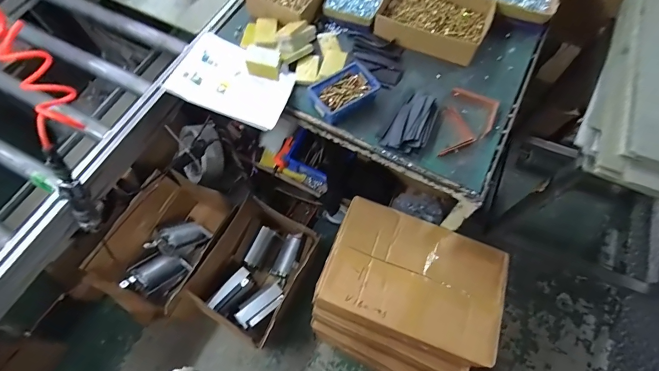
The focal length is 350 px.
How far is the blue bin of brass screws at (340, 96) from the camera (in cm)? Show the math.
Endpoints: (315, 109), (372, 74)
Actual size ≈ 15.4 cm
Apparent size = sqrt((372 - 315)^2 + (109 - 74)^2) = 67 px
Distance = focal length * actual size / apparent size = 350 * 15.4 / 67 = 80.4 cm
